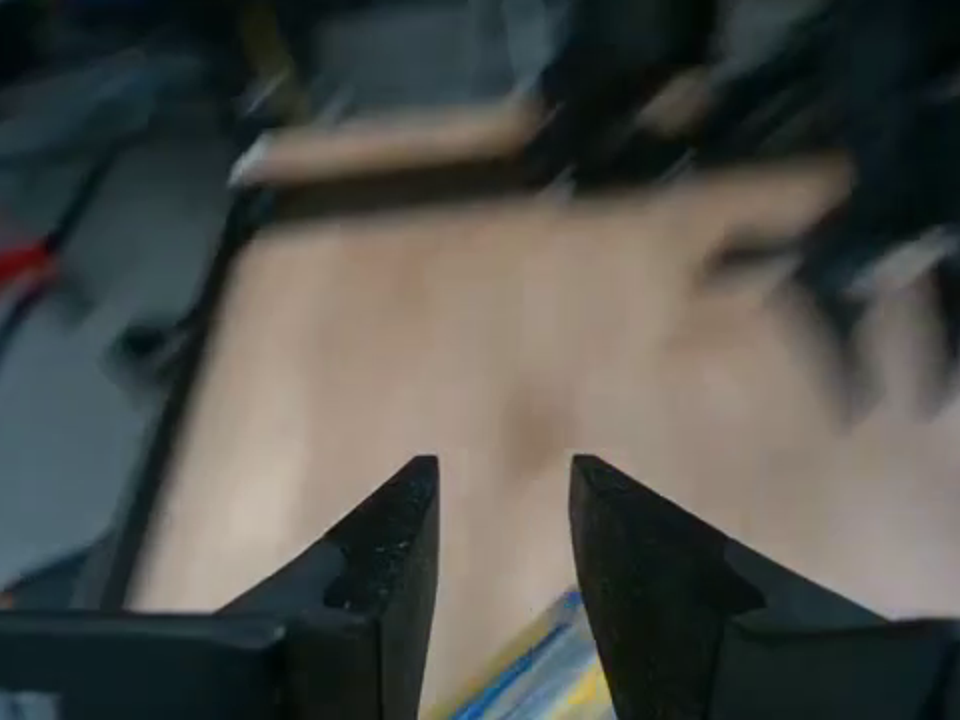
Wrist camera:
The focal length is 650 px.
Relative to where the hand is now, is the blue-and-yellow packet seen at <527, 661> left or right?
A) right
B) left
A

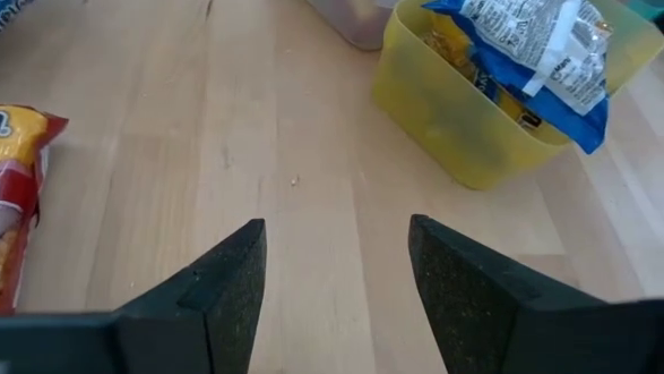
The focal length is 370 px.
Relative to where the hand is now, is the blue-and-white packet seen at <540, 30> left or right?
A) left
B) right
B

